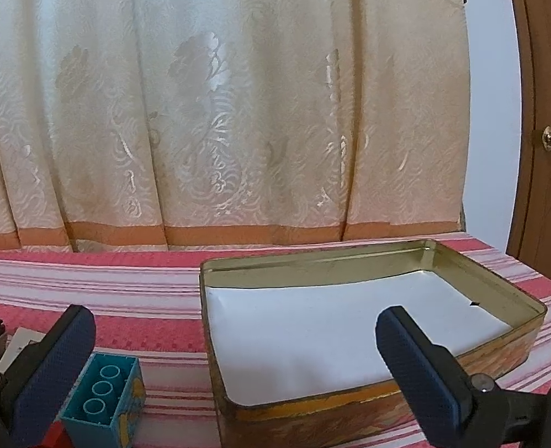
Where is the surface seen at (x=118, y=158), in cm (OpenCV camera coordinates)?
(-20.9, -8.8, 41.5)

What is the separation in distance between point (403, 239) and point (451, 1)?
41.0 centimetres

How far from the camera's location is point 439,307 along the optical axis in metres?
0.329

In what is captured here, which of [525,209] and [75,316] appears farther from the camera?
[525,209]

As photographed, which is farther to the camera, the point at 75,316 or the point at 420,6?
the point at 420,6

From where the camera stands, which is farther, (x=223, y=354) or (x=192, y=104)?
(x=192, y=104)

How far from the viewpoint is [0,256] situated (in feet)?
1.313

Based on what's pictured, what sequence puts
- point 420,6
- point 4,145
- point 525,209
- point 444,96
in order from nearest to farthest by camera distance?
point 4,145
point 420,6
point 444,96
point 525,209

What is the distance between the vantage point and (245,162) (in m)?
0.461

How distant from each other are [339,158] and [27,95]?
460 millimetres

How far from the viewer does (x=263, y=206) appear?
1.619ft

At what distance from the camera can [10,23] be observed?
299mm

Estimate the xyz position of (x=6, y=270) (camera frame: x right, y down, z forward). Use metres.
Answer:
(-0.368, 0.071, 0.359)

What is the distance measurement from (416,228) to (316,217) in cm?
19.4

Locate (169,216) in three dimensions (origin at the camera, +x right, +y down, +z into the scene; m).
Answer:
(-0.153, -0.011, 0.476)

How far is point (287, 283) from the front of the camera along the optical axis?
14.52 inches

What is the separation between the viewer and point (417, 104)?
0.475 m

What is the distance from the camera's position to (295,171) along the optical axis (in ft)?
1.619

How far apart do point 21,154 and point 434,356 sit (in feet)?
1.662

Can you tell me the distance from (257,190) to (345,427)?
1.170ft

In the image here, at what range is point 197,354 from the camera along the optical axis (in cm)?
26.7

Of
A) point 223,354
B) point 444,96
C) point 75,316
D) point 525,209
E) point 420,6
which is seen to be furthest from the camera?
point 525,209

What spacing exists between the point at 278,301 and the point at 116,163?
28.0 cm
